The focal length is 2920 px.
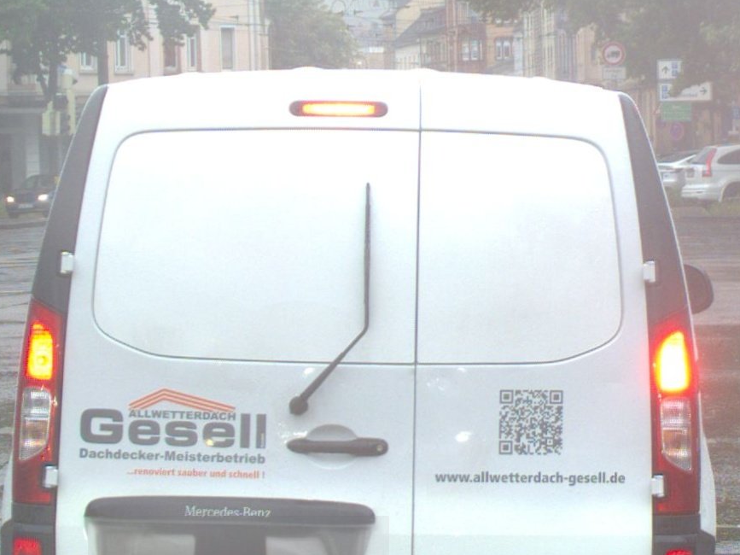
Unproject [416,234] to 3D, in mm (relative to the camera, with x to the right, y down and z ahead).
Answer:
(110, -101, 6853)

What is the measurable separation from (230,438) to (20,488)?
1.74 ft

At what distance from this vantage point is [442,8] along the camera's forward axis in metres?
6.79

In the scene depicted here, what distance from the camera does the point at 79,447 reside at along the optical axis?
22.7ft

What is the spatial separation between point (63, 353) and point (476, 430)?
1.01m

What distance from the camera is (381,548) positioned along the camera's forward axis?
6876mm

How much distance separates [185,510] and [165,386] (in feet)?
0.95

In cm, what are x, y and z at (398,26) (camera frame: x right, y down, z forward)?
(7, -58, 684)

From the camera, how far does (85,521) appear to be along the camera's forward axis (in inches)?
273

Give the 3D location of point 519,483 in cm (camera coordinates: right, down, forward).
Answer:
(35, 48, 685)

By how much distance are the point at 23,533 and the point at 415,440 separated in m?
0.98

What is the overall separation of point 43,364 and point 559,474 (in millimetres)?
1250

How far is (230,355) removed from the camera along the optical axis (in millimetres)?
6872

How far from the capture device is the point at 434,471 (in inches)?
269

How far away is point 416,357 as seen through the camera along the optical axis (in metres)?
6.84

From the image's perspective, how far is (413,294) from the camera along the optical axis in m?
6.84

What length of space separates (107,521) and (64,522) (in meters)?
0.13

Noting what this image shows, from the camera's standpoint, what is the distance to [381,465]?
6805mm
